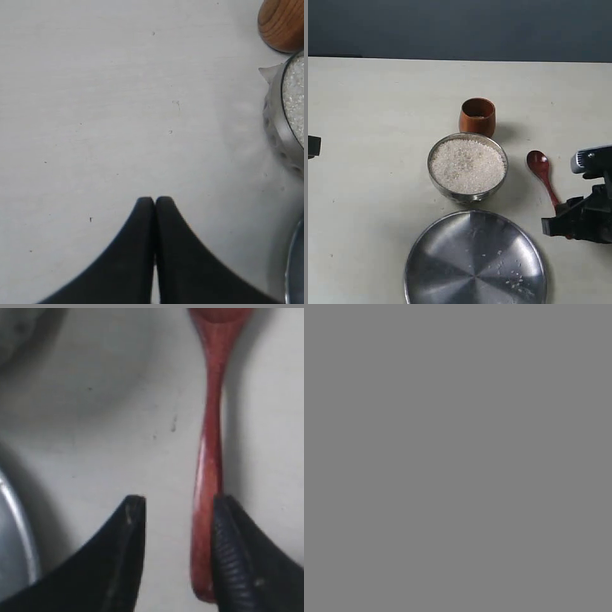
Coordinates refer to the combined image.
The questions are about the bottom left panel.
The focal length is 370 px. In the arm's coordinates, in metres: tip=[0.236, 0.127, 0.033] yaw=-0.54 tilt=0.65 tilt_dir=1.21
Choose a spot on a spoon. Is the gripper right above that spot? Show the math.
Spoon: pixel (210, 445)
Going straight down, the gripper lands at: (191, 523)
Error right in the image ≈ 0.009 m
Error up in the image ≈ 0.033 m
Image right, in the arm's axes = (cos(yaw), sin(yaw)) = (cos(-0.54), sin(-0.54)) = (0.858, -0.514)
Image up, in the arm's axes = (-sin(yaw), cos(yaw)) = (0.514, 0.858)
Move = error right · image right + error up · image up = 0.009 · (0.858, -0.514) + 0.033 · (0.514, 0.858) = (0.025, 0.024) m
Goal = tip + move = (0.236, 0.127) + (0.025, 0.024) = (0.261, 0.151) m
Distance to move = √(0.025² + 0.024²) = 0.035 m
Lined up (within 0.02 m)? 0.035 ≥ 0.02, so no
